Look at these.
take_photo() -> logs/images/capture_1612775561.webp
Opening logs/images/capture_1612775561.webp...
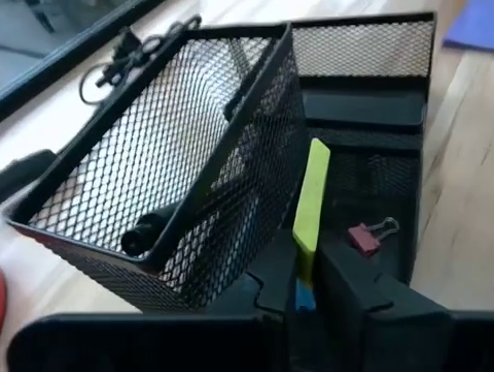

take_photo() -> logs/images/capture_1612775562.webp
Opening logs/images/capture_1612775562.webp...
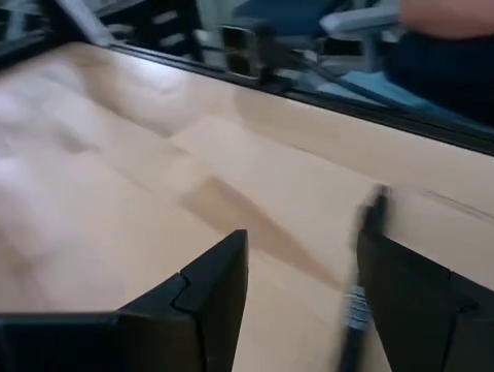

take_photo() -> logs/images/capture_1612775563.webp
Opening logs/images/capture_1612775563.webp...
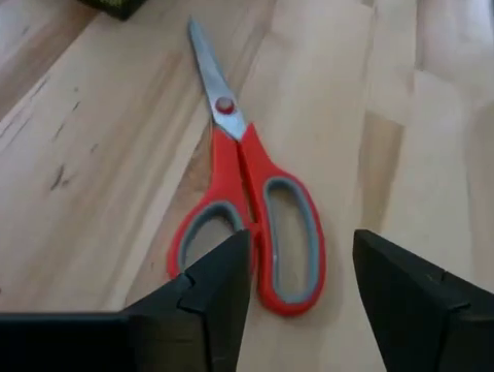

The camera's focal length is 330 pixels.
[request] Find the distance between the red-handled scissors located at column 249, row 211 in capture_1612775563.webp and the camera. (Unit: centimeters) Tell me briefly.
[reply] 17.6 cm from the camera.
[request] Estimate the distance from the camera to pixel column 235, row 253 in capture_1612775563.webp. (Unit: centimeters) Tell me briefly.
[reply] Estimated at 8.5 cm.
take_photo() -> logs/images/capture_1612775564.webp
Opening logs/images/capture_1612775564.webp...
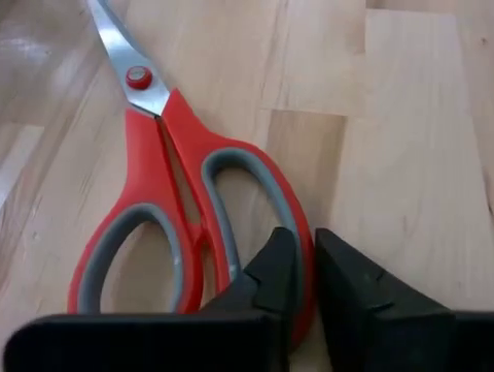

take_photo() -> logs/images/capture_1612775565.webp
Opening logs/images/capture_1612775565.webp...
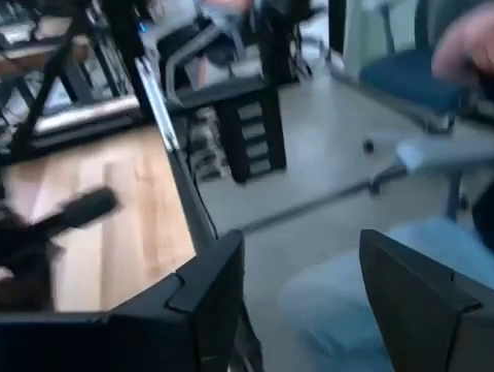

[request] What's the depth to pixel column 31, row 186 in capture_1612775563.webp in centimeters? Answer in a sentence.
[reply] Its depth is about 16.2 cm.
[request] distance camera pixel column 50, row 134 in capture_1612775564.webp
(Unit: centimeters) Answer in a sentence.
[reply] Pixel column 50, row 134 in capture_1612775564.webp sits about 13.3 cm away.
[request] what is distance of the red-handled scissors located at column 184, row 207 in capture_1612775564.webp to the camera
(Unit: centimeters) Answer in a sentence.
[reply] The camera is 11.2 cm from the red-handled scissors located at column 184, row 207 in capture_1612775564.webp.
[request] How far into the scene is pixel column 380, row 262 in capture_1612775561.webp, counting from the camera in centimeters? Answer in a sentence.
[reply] I'd say 15.4 cm.
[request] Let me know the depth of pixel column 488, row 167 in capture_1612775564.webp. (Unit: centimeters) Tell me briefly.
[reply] About 9.9 cm from the camera.
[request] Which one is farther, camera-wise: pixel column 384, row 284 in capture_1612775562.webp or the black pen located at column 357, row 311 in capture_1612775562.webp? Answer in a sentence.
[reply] I think the black pen located at column 357, row 311 in capture_1612775562.webp.
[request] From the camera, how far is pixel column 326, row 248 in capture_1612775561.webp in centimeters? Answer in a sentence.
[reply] Pixel column 326, row 248 in capture_1612775561.webp sits about 8.8 cm away.
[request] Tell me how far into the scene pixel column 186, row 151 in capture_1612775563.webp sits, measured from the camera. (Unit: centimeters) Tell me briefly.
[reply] Around 18.7 cm.
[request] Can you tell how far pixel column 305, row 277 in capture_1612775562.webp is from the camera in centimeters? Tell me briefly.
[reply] Maybe 15.8 cm.
